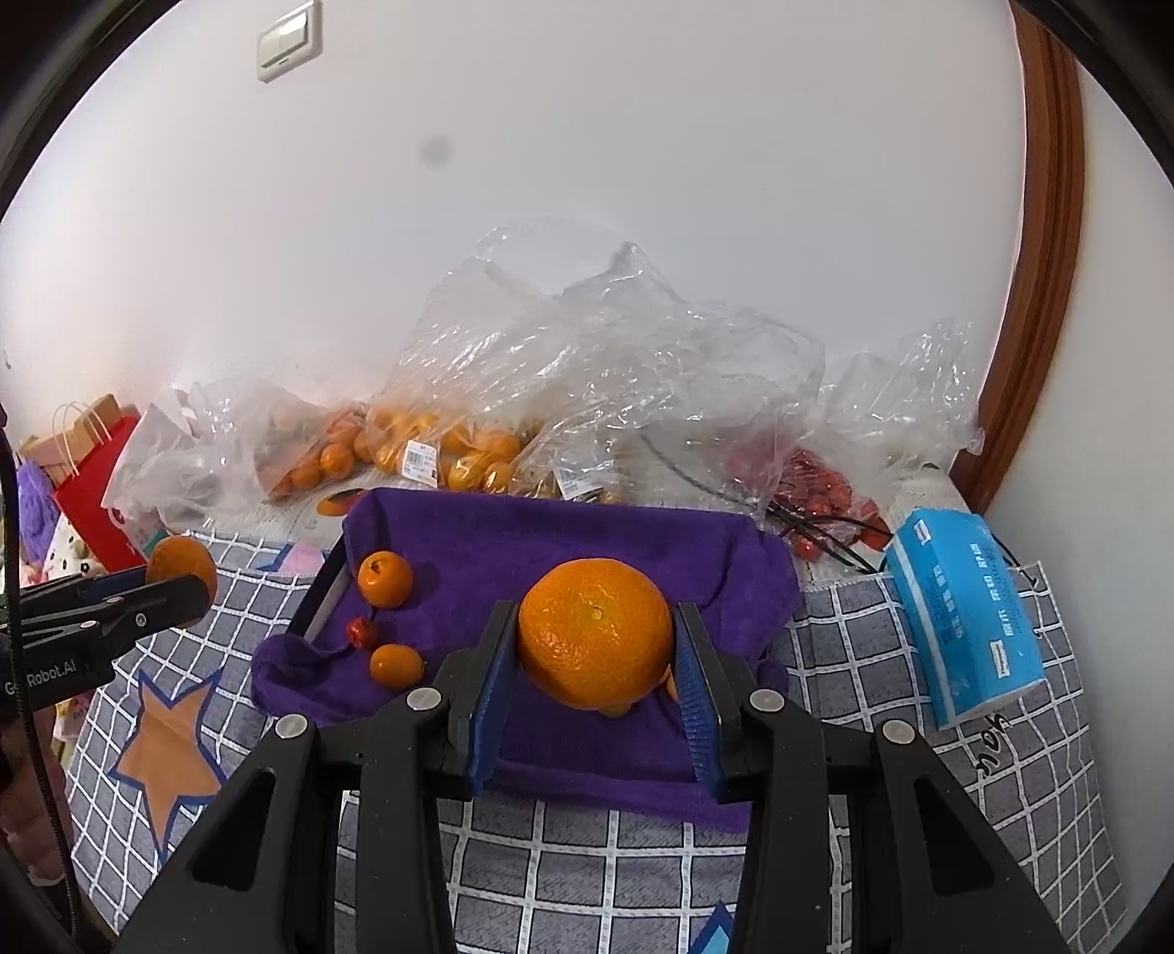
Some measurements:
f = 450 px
[request] Compared to the blue tissue pack, is the purple towel at pixel (475, 551) more to the left or to the right in this photo?
1. right 2. left
[reply] 2. left
[request] Is the round orange at pixel (593, 624) more than 2 cm wide?
1. Yes 2. No
[reply] 1. Yes
[request] In the frame, is the round orange at pixel (593, 624) to the right or to the left of the blue tissue pack?
1. right 2. left
[reply] 2. left
[request] In comparison to the blue tissue pack, how is the purple towel at pixel (475, 551) placed relative to the camera: closer or farther?
1. farther 2. closer
[reply] 1. farther
[request] The round orange at pixel (593, 624) is fixed in place. Closer to the camera or farther from it: which way does the blue tissue pack have to go to reach it?
1. closer 2. farther
[reply] 1. closer
